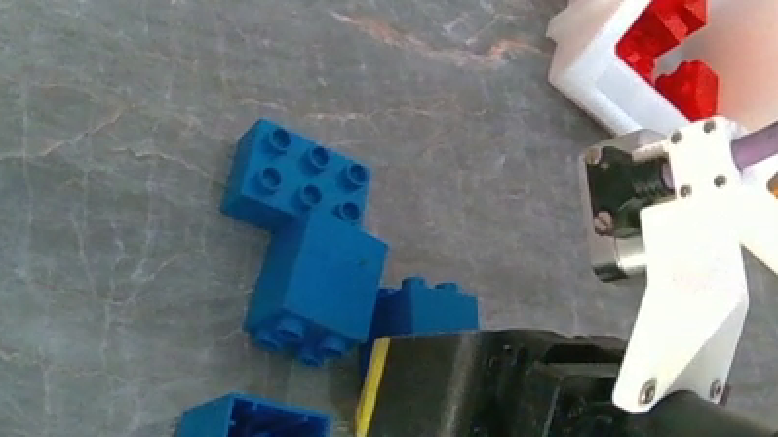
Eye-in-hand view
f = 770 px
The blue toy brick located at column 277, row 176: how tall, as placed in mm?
24
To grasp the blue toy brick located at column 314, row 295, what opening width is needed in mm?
41
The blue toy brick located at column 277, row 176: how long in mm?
49
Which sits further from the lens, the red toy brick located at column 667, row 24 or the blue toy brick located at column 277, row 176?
red toy brick
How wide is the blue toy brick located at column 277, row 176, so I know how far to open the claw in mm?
31
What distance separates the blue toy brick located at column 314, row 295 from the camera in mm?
247
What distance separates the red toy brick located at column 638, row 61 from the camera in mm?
436
